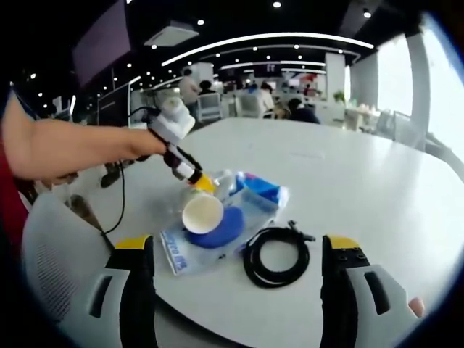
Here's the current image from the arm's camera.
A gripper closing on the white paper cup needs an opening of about 0.068 m.
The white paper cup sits 0.252 m from the camera.
